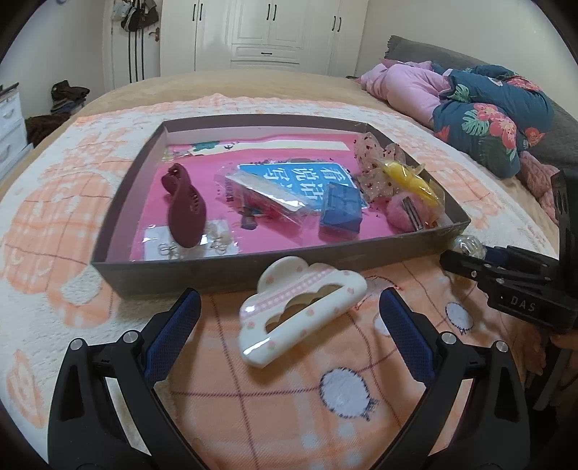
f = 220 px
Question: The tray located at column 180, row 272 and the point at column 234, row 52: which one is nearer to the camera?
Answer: The tray located at column 180, row 272

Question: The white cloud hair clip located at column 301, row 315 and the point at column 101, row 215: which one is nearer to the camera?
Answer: The white cloud hair clip located at column 301, row 315

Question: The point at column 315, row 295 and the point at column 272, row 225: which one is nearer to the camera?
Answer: The point at column 315, row 295

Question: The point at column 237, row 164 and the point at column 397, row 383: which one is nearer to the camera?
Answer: The point at column 397, row 383

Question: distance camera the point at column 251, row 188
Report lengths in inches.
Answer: 7 inches

